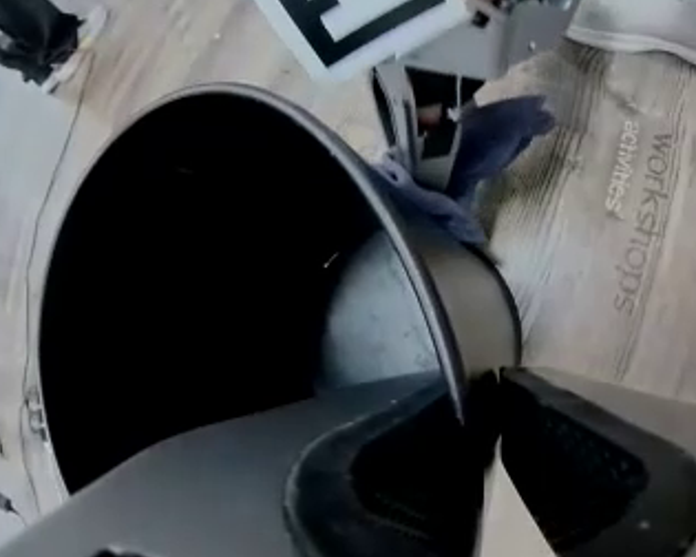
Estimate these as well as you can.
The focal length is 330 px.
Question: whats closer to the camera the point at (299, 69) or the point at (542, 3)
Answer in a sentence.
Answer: Pretty sure it's the point at (542, 3).

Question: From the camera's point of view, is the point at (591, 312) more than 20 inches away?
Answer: no

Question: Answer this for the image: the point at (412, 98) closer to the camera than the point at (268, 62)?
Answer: yes

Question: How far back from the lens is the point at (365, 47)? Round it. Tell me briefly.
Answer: Depth: 4 inches.

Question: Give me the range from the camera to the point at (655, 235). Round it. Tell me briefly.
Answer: Maybe 9 inches.

